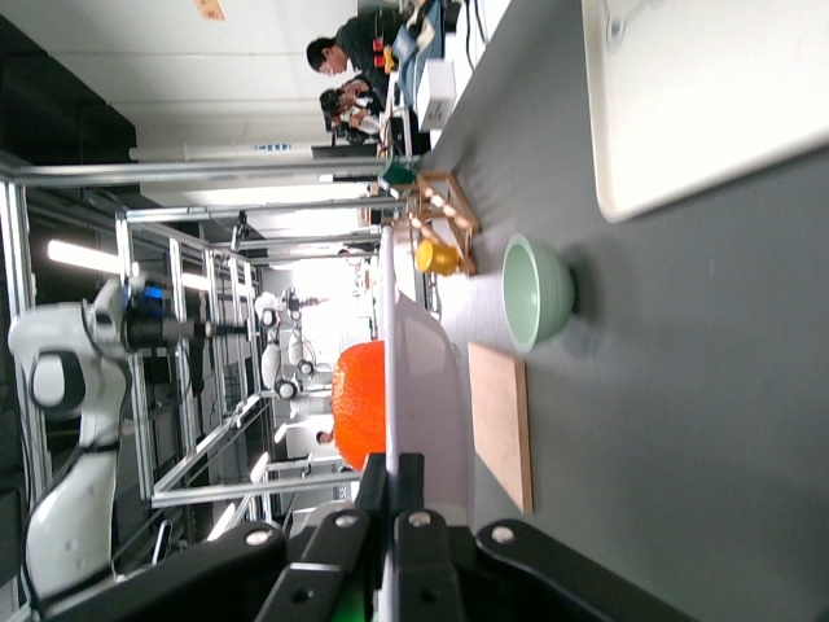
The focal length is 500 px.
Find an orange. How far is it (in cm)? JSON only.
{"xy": [358, 382], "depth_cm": 21.7}
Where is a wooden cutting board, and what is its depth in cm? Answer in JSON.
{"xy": [496, 375], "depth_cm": 88.9}
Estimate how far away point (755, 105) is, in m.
0.298
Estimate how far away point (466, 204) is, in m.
1.067
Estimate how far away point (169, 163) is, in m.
1.422
